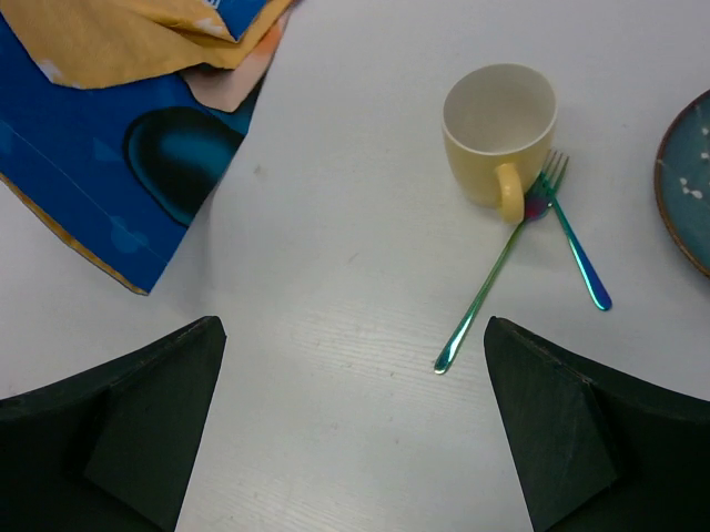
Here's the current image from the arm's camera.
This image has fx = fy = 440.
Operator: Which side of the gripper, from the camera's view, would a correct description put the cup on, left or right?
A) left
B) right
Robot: B
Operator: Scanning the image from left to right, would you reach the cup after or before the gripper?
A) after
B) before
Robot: A
